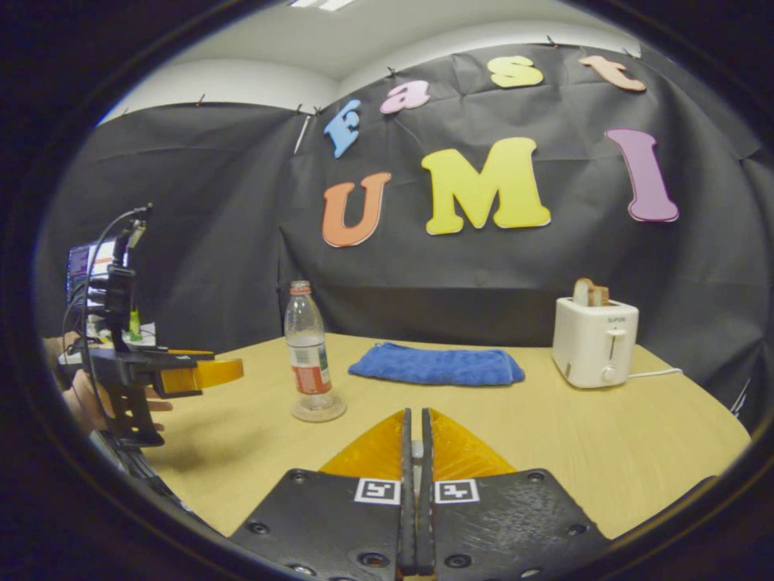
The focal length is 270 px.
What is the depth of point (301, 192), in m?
1.169
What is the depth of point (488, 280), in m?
0.727
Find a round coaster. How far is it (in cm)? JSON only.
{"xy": [305, 414], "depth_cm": 36.3}
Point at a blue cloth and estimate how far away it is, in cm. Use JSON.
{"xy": [394, 361], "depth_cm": 56.8}
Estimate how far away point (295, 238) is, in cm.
117.5
